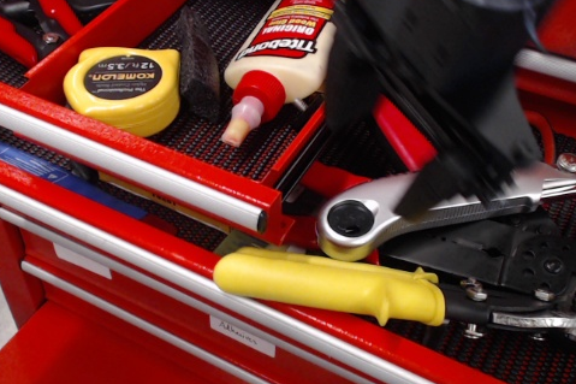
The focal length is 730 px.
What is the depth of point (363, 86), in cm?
30.9
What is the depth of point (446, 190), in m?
0.25
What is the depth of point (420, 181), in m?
0.27
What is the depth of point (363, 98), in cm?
31.9
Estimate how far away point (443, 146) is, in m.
0.26
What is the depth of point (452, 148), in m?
0.25
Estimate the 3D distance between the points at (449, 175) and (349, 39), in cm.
6.5
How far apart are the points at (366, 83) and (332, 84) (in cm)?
2.3
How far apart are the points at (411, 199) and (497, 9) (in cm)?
8.9
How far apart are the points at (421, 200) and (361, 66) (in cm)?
6.2
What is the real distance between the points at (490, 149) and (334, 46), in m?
0.07
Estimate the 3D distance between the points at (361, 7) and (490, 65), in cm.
5.3
